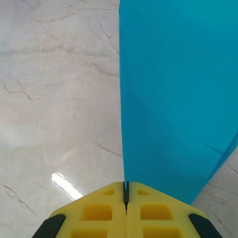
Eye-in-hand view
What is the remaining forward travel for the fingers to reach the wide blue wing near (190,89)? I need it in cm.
4.0 centimetres
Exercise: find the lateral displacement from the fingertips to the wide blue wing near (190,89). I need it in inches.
1.4 inches to the right
